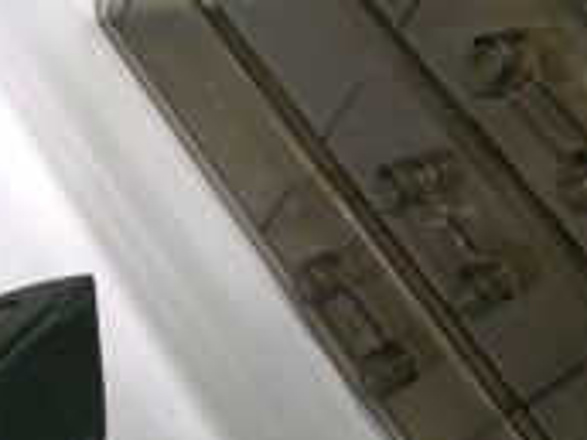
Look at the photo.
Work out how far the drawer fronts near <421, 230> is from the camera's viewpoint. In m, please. About 0.149m.
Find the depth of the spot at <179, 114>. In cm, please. About 20.1cm.
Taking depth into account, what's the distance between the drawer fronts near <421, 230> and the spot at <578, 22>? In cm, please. About 5.0cm.
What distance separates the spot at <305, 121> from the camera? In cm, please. About 17.0cm.
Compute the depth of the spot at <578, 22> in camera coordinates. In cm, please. About 12.0cm.
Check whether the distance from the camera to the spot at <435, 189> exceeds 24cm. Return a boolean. False
